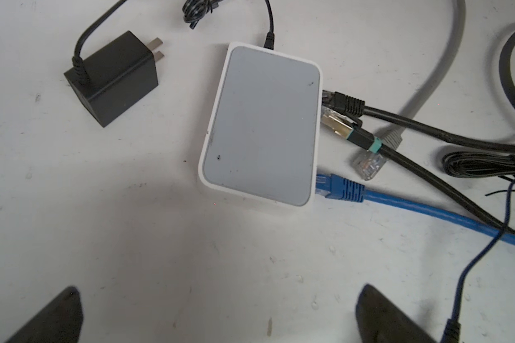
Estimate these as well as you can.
longest side of the black power adapter seen at column 117, row 78 (m): 0.054
depth to the black power adapter seen at column 117, row 78 (m): 0.168
